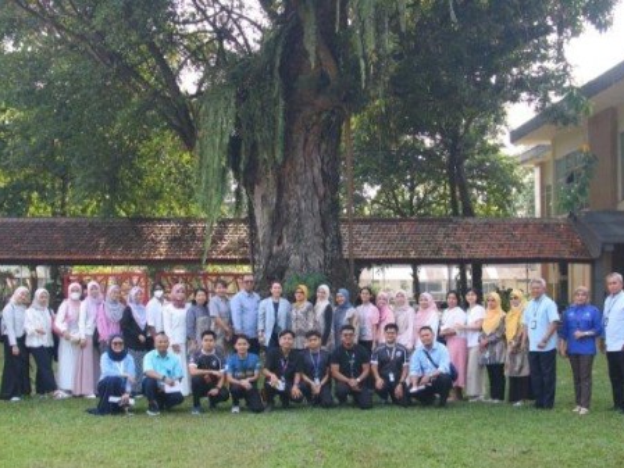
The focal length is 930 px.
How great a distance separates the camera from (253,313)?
12.5 metres

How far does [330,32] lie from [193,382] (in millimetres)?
7026

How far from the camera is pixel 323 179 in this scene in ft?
54.5

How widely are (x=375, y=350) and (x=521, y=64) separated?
9322 millimetres

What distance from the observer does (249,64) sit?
1578cm

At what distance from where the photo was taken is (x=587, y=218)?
25.6 metres

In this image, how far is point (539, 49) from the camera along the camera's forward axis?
18742 mm

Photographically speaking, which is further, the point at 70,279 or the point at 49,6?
the point at 70,279

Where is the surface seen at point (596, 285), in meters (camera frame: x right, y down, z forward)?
(7.39, 1.33, 24.11)

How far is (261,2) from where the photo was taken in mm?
16243

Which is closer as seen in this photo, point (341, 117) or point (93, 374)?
point (93, 374)

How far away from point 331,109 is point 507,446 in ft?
28.7

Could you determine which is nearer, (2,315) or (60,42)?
(2,315)

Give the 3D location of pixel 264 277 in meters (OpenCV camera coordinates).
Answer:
(-0.83, 0.76, 16.34)

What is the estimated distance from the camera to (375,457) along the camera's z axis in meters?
7.83

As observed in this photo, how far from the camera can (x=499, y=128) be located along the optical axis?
32712 mm

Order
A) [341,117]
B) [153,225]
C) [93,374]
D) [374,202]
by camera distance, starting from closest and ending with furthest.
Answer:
[93,374] → [341,117] → [153,225] → [374,202]

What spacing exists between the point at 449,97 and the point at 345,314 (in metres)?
6.75

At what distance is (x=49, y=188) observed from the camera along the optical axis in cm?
2945

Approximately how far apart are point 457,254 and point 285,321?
12.5 meters

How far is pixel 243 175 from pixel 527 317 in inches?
282

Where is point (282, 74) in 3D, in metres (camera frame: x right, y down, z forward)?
(-0.50, -2.76, 15.98)

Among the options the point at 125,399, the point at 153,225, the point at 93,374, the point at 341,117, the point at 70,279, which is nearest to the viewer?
the point at 125,399
